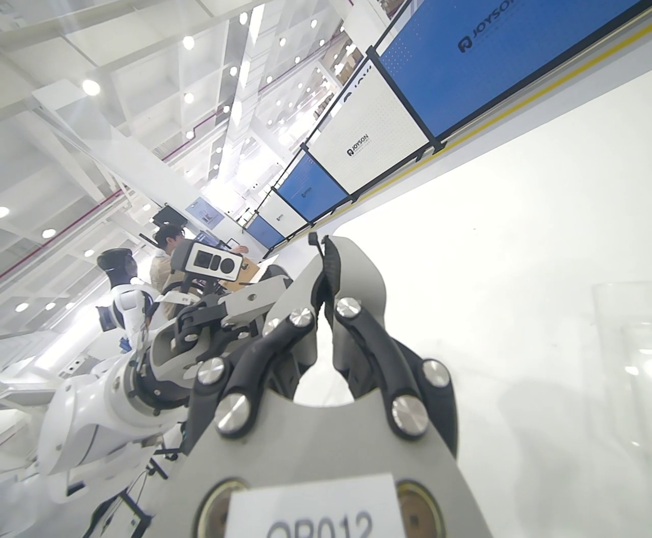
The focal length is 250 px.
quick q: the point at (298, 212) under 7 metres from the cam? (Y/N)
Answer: Y.
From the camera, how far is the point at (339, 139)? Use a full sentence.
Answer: The estimated depth of the point at (339, 139) from the camera is 2.65 metres.
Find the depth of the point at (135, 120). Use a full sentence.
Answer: The distance between the lens and the point at (135, 120) is 5.39 metres.
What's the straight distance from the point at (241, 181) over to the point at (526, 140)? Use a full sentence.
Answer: Going straight from the point at (241, 181) to the point at (526, 140) covers 7.67 metres.
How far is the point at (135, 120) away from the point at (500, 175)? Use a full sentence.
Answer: Measured point to point, the point at (135, 120) and the point at (500, 175) are 7.70 metres apart.
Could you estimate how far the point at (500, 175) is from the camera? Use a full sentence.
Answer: The range from the camera to the point at (500, 175) is 0.37 metres.
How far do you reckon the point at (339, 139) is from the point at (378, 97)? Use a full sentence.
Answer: From the point at (339, 139) to the point at (378, 97) it is 0.62 metres.
